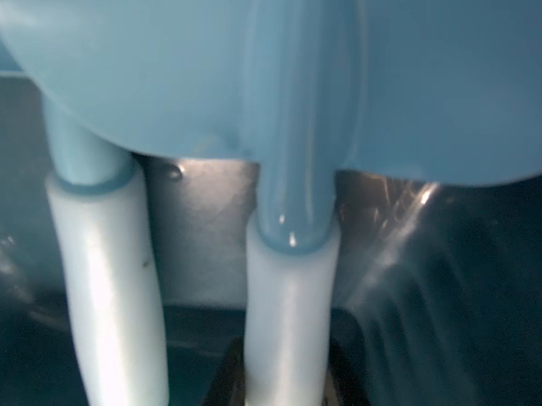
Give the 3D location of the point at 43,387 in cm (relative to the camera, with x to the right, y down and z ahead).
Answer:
(-9.1, 6.8, 12.9)

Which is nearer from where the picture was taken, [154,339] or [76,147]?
[76,147]

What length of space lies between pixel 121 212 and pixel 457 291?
0.087 m

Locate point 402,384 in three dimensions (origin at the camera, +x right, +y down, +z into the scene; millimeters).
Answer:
(43, 55, 105)

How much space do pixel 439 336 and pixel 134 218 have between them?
0.285 ft

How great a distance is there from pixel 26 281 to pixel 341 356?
0.396 feet

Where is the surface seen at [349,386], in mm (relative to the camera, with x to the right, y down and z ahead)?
(17, 37, 70)

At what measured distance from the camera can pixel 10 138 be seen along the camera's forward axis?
2.79 inches

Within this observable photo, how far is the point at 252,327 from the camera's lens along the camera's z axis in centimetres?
7.0

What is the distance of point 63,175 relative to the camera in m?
0.063

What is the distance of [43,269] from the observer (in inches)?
4.60

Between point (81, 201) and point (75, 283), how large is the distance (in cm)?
2.1

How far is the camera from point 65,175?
62mm

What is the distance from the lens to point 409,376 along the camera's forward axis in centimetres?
10.2

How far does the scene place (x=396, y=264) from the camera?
10.2cm

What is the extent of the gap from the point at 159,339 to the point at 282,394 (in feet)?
0.130

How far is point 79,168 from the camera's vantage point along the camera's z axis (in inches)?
2.39

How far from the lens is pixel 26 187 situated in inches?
3.31

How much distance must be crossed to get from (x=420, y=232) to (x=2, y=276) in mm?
144
